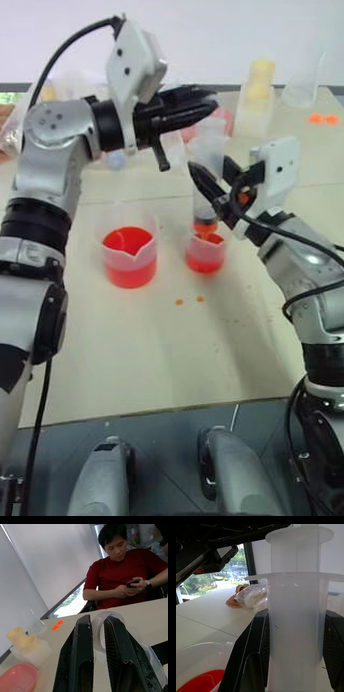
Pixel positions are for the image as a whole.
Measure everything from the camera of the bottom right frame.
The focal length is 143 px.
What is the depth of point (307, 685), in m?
0.088
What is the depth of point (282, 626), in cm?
8.1
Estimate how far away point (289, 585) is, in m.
0.075
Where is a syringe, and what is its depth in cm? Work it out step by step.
Position in the image: (297, 627)
Edges: (287, 527), (317, 672)
Size in pixels = sqrt((317 - 287)^2 + (672 - 527)^2) = 148 px
True size: about 8.6 cm
Distance from the camera = focal length * true size / size in pixels = 143 * 8.6 / 148 = 8.3 cm
